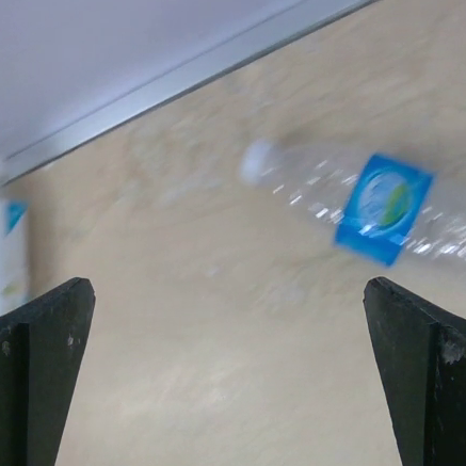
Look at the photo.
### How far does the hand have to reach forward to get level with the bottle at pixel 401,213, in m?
Roughly 0.095 meters.

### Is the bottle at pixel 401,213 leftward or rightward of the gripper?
Right, that's it.

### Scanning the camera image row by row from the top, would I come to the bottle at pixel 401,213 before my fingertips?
Yes.

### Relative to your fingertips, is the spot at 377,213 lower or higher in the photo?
The spot at 377,213 is higher in the photo.

